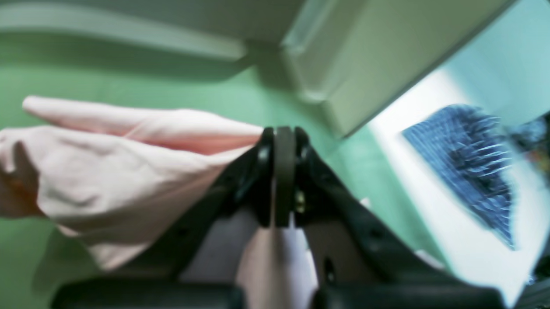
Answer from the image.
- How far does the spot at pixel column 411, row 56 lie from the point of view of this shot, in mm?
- From the viewpoint of this photo, the spot at pixel column 411, row 56 is 405 millimetres away.
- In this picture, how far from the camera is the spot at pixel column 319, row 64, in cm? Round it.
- Seen from the camera, the spot at pixel column 319, row 64 lies at a depth of 55 centimetres.
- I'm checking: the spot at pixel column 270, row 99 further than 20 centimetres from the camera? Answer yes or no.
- yes
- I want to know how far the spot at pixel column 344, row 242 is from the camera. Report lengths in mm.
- From where the picture was taken, the spot at pixel column 344, row 242 is about 64 millimetres away.
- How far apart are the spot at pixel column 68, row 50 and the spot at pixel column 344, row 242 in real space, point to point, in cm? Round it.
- Between the spot at pixel column 68, row 50 and the spot at pixel column 344, row 242, the distance is 46 centimetres.
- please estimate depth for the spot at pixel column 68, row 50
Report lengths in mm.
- In camera coordinates, the spot at pixel column 68, row 50 has a depth of 343 millimetres.
